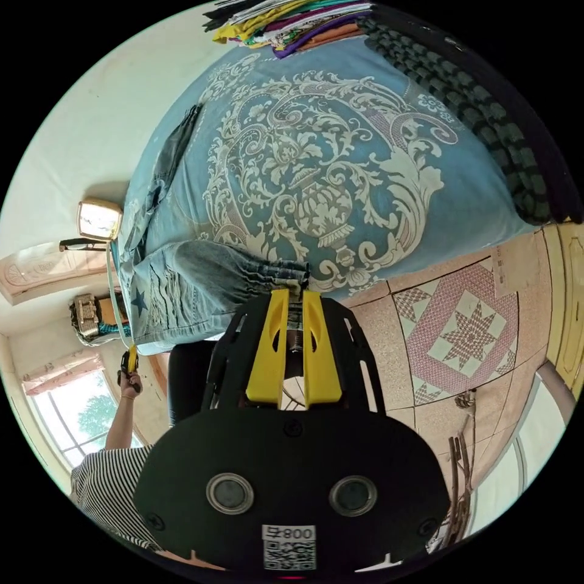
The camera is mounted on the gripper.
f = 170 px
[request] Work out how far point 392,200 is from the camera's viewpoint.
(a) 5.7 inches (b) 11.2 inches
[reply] (a)
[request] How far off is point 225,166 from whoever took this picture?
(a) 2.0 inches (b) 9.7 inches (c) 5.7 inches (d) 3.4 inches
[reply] (b)
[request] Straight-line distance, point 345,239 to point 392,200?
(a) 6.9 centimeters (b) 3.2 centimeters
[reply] (a)
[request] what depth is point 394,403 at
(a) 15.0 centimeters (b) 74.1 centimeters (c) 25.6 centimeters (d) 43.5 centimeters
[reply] (b)
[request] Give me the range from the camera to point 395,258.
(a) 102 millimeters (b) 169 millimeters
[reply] (b)
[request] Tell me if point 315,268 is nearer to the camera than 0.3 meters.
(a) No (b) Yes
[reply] (b)
